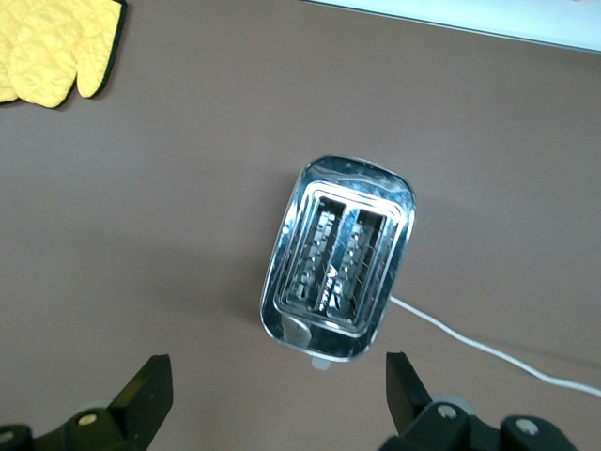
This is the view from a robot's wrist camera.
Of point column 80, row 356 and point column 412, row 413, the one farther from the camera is point column 80, row 356.
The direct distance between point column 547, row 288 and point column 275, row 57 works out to 0.604 meters.
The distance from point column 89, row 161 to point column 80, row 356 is 0.352 meters.
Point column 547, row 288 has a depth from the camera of 0.603 meters.
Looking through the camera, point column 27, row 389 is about 0.655 meters away.
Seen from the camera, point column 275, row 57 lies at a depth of 0.620 meters.
